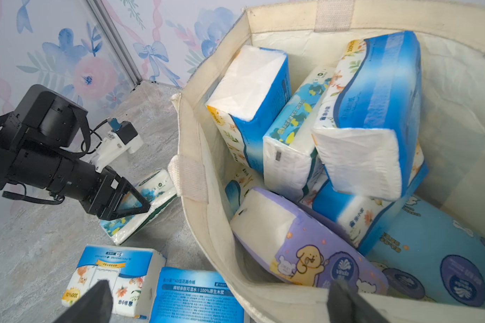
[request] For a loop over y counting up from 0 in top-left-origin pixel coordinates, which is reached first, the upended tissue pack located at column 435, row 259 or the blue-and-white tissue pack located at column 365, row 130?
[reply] the blue-and-white tissue pack
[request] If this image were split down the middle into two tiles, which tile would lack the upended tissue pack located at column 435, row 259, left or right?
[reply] left
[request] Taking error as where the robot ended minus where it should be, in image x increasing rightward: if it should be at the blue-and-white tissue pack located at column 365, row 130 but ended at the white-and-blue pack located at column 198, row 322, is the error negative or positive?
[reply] negative
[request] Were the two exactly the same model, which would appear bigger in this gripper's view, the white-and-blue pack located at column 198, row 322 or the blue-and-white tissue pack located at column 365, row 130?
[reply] the blue-and-white tissue pack
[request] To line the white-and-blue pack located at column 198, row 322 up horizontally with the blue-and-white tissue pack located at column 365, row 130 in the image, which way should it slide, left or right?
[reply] right
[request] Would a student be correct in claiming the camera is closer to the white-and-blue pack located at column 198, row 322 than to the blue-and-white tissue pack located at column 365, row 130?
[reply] no
